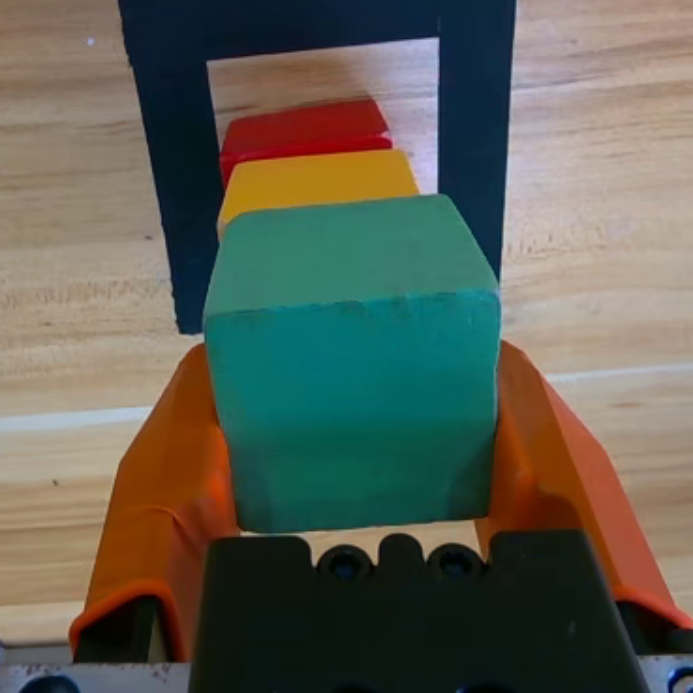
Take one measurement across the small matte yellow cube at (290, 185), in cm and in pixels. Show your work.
Actual size ≈ 4.1 cm
Opposite edges: (223, 200), (409, 161)
Size in the image = √((409 - 223)² + (200 - 161)²) = 190 px
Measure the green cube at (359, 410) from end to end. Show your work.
Actual size ≈ 5.1 cm
Opposite edges: (343, 205), (368, 524)
Size in the image = √((368 - 343)² + (524 - 205)²) = 320 px
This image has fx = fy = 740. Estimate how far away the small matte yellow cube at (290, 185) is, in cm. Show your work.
Depth = focal length · actual size / size in the image = 740 · 4.1 / 190 = 16.0 cm
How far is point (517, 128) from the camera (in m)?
0.208
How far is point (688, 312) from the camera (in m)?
0.237
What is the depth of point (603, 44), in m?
0.197
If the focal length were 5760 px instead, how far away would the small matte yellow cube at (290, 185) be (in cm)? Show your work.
Depth = focal length · actual size / size in the image = 5760 · 4.1 / 190 = 124.3 cm
